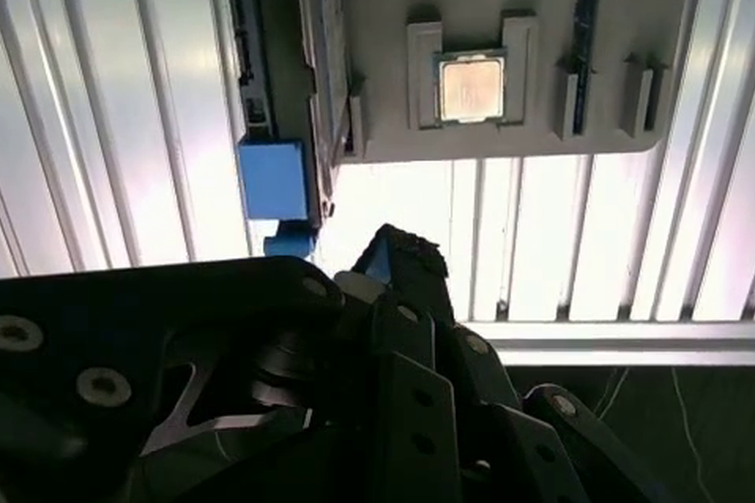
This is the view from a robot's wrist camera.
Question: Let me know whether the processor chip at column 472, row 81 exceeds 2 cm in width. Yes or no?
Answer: yes

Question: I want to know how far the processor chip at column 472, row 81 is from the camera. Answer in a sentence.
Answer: The processor chip at column 472, row 81 lies at roughly 31.9 cm from the camera.

